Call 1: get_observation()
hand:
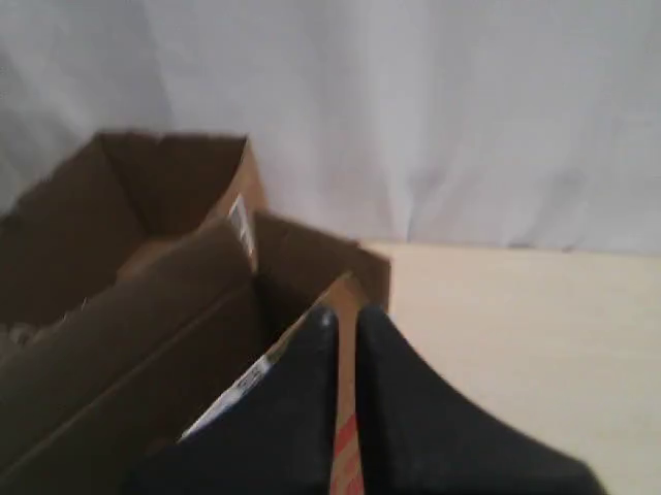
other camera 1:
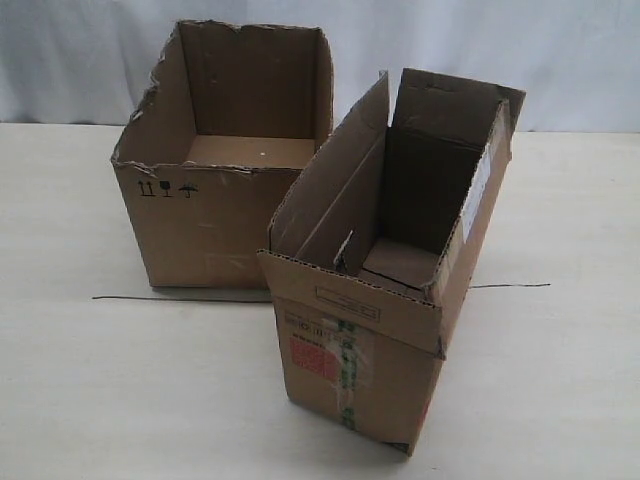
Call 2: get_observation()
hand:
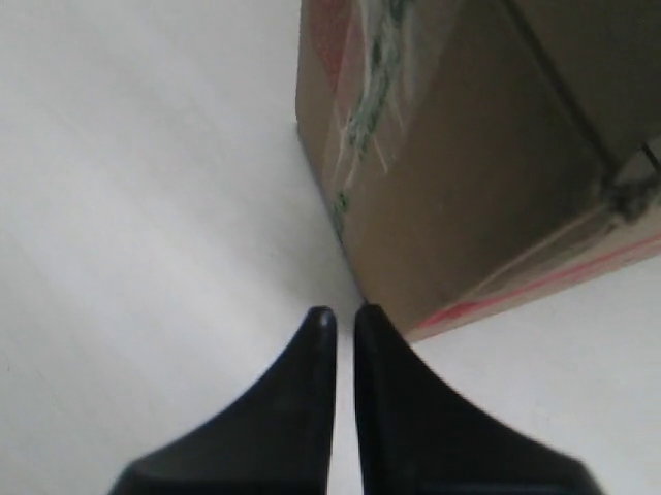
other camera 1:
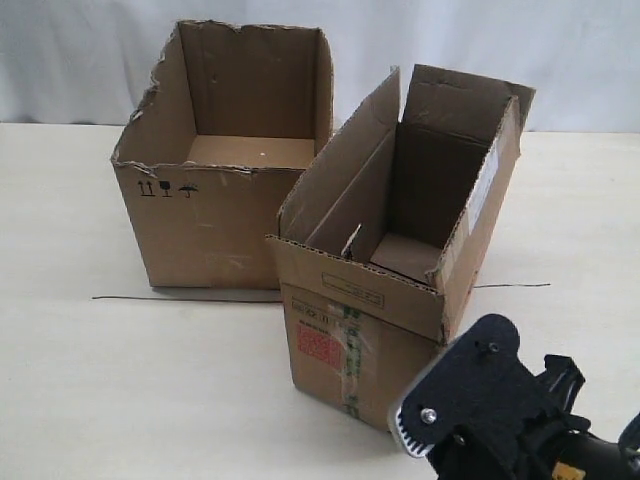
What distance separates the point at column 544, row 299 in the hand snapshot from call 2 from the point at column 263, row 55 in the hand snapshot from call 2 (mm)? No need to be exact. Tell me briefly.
~200mm
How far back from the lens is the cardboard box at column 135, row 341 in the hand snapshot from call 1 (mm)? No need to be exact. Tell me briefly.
About 353mm from the camera.
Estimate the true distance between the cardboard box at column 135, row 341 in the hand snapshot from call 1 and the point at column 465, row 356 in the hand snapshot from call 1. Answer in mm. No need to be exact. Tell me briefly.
roughly 360mm
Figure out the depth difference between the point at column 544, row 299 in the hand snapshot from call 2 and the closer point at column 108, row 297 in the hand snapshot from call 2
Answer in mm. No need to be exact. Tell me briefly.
by 34mm
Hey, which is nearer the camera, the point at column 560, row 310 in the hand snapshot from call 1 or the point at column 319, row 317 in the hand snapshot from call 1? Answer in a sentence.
Pretty sure it's the point at column 319, row 317 in the hand snapshot from call 1.
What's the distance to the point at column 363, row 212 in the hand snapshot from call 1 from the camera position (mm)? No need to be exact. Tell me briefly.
Roughly 680mm from the viewpoint.
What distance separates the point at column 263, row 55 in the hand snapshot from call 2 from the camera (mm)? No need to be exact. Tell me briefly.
That's 286mm.
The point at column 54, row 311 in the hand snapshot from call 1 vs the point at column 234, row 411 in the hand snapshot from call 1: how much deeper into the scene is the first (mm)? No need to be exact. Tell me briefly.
That's about 520mm.
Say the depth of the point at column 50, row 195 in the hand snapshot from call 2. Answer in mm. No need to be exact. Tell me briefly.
Around 239mm.
